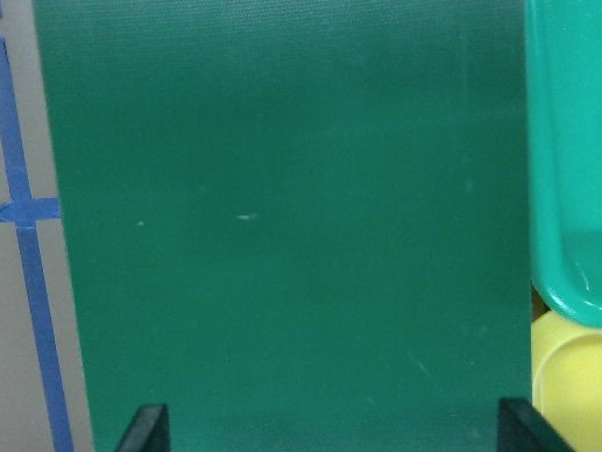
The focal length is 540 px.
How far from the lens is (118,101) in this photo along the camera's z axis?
16.9 cm

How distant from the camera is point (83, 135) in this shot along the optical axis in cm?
17.1

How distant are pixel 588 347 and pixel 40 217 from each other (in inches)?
10.07

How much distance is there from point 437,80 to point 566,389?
16.3 cm

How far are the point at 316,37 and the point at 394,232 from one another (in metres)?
0.064

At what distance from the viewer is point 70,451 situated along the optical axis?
0.269 meters

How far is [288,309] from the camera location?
0.576 feet

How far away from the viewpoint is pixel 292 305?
175mm

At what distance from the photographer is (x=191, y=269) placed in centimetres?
17.5

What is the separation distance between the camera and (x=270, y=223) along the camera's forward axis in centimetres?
17.2

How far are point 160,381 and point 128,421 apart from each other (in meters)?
0.018

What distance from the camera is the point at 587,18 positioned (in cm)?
21.9

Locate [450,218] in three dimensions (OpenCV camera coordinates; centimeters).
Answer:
(4.6, -0.2, 16.9)

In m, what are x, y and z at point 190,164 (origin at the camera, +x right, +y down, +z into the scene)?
(-0.035, -0.019, 0.171)

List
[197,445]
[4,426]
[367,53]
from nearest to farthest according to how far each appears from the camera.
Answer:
[367,53] → [197,445] → [4,426]

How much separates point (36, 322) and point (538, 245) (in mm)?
227

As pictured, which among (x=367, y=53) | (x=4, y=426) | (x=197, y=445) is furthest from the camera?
(x=4, y=426)

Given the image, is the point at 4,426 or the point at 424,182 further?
the point at 4,426

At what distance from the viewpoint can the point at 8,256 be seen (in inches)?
10.07

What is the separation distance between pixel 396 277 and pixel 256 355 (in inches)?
2.06

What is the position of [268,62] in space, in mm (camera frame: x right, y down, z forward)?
(-10, -50, 165)

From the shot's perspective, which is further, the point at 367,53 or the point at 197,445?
the point at 197,445
